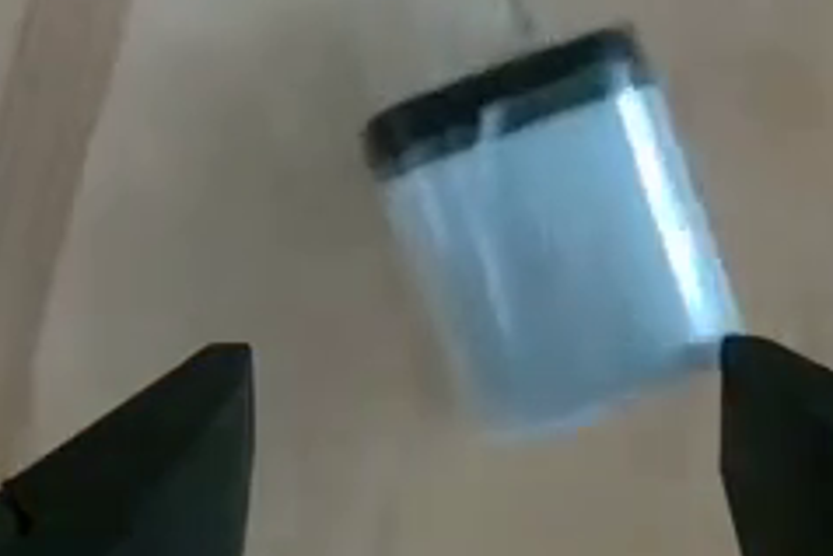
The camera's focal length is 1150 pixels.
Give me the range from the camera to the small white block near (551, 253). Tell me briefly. About 112mm.
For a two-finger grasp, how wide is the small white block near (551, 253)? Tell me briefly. Around 29mm across.
